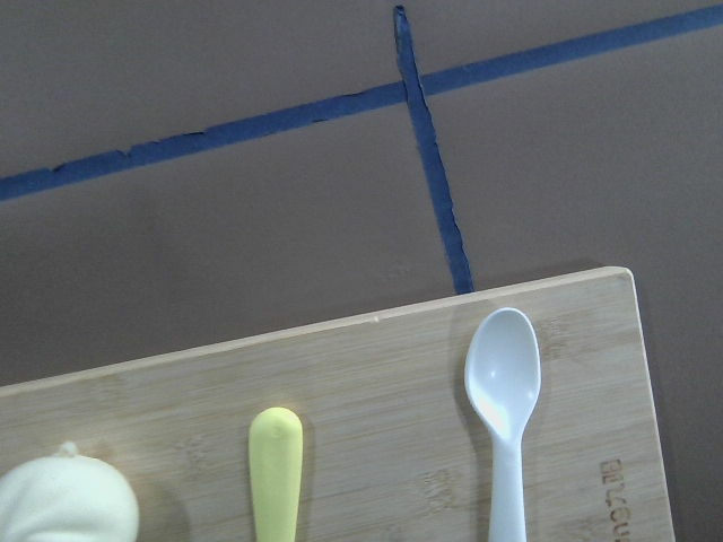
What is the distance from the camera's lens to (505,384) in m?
0.225

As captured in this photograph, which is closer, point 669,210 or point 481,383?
point 481,383

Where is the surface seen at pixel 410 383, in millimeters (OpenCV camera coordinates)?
(21, 48, 230)

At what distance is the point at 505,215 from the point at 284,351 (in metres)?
0.120

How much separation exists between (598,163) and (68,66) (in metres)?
0.246

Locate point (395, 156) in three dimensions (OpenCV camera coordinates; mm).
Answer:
(16, -55, 243)

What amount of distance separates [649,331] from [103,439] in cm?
25.3

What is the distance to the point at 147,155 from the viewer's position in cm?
23.5

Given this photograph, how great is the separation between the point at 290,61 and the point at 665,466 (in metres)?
0.264

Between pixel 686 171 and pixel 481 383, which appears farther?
pixel 686 171

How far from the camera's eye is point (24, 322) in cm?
23.2

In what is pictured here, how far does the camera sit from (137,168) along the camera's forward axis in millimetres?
234

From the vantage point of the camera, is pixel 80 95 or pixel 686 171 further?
pixel 686 171

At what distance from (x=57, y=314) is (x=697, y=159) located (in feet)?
1.012

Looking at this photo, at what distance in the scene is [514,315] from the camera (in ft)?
0.733

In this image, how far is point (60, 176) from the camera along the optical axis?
9.12 inches

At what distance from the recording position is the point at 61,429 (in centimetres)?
21.8

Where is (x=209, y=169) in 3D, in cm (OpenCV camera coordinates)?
(-6.9, -4.7, 23.7)

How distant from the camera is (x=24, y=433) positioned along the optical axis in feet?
0.712

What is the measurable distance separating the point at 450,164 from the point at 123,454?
191 mm

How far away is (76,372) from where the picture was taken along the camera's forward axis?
233mm
